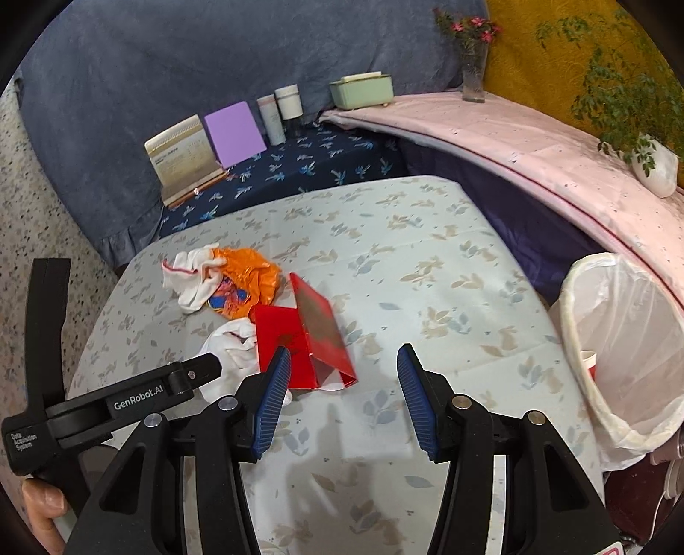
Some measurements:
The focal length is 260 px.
1. Find the difference in distance from the camera, the spot at (502, 105) versus the orange bag at (248, 273). If it isn't there, say "can't see it".
About 0.455 meters.
2. From this vantage point, how far off is the purple card? If it isn't there, say "can't see it".
I'd say 0.742 meters.
3. please estimate depth for the spot at (144, 276)
I'd estimate 0.390 meters.
4. Where in the image can you see a book? If it isn't there, say "can't see it".
(184, 158)
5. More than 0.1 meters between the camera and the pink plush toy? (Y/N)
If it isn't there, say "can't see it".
can't see it
6. What is the depth value of the red card? If it isn't there, say "can't see it".
The depth is 0.178 meters.
7. Depth to the spot at (231, 105), please.
0.714 meters from the camera.
